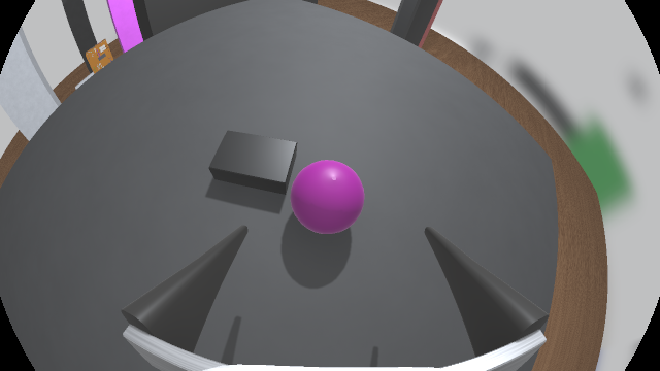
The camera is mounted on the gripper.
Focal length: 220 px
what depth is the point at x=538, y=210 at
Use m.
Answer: 0.271 metres
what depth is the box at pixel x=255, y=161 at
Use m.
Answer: 0.194 metres
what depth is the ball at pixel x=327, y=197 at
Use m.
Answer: 0.149 metres
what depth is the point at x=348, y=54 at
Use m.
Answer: 0.369 metres
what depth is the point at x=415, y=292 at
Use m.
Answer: 0.181 metres
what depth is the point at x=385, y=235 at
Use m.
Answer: 0.205 metres
